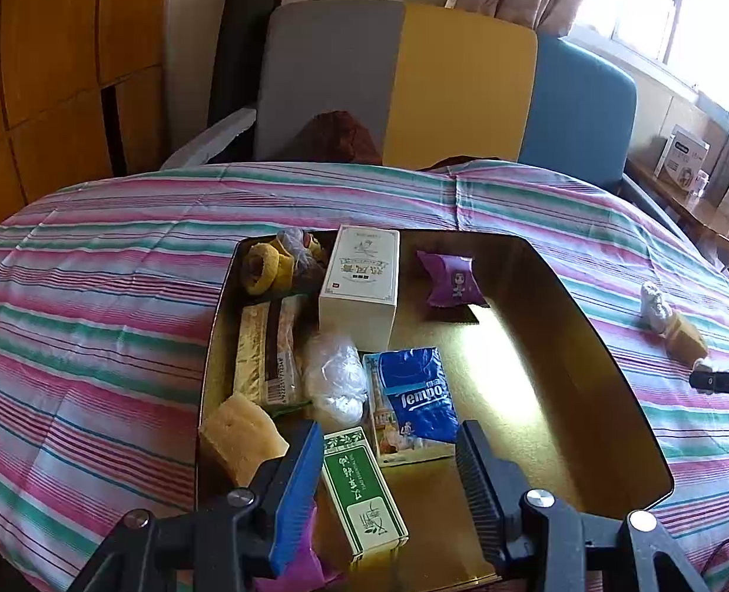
Is the camera closer to the spot at pixel (141, 435) than to the spot at pixel (464, 31)? yep
Compute the depth of the spot at pixel (569, 353) in camera coordinates. Report lengths in cm. Reply in plain English. That's 26.9 cm.
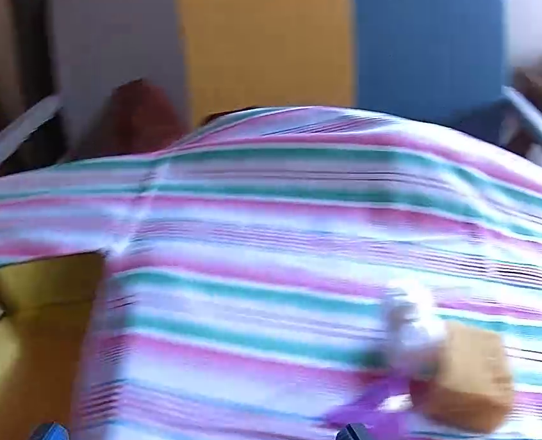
Is the camera closer to the spot at pixel (496, 155) than to the spot at pixel (510, 400)? nope
Compute the depth of the spot at pixel (344, 270) in camera coordinates. Report lengths in cm. Reply in plain English. That's 32.5 cm.
